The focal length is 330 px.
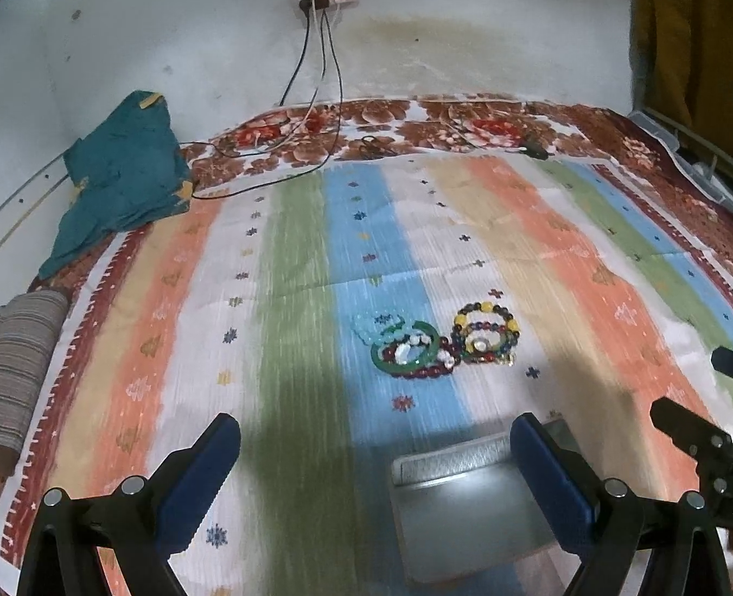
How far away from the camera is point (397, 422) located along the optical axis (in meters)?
0.290

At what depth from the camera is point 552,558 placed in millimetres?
169

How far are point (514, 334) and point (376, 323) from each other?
15.8 cm

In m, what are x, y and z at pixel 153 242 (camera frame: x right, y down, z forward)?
(-0.434, -0.122, 0.575)

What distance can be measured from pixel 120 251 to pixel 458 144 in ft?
2.737

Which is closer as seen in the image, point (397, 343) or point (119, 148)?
point (397, 343)

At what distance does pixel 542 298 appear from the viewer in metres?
0.381

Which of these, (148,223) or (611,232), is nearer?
(611,232)

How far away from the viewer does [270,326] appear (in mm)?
386

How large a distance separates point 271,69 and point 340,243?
2.352 ft

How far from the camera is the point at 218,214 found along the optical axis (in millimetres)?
611

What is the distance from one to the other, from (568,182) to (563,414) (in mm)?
586

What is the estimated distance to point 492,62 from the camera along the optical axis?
0.816 m

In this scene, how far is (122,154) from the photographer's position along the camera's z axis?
2.267 ft

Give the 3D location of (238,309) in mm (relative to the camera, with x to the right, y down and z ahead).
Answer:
(-166, 12, 411)

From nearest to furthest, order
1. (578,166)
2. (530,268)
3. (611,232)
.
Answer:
1. (530,268)
2. (611,232)
3. (578,166)

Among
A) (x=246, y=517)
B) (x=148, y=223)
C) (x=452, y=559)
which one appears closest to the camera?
(x=452, y=559)

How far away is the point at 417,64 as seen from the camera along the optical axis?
826 mm

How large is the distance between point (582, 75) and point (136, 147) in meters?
1.462

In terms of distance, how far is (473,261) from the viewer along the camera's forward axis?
1.434 feet

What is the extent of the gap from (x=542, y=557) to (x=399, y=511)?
12.7 cm

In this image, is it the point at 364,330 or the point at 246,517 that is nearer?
the point at 246,517

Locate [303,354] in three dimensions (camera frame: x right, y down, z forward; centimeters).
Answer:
(-6.9, 6.1, 35.3)
